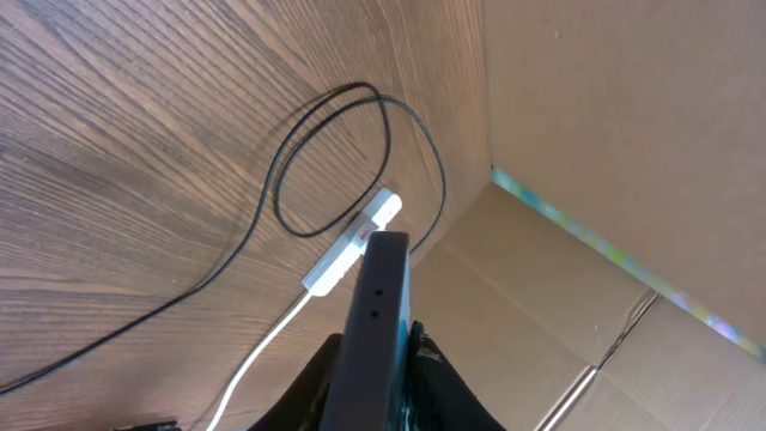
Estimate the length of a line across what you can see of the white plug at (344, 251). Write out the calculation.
Actual span ~ 20.6 cm
Edge pixels: (309, 293), (395, 194)
Span in pixels = sqrt((395 - 309)**2 + (293 - 194)**2) = 131 px
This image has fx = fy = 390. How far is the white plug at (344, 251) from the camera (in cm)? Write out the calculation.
Depth = focal length * actual span / span in pixels = 390 * 20.6 / 131 = 61.3 cm
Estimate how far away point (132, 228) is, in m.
0.346
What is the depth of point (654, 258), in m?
0.730
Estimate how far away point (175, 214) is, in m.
0.370
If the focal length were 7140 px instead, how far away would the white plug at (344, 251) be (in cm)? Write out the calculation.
Depth = focal length * actual span / span in pixels = 7140 * 20.6 / 131 = 1122.8 cm
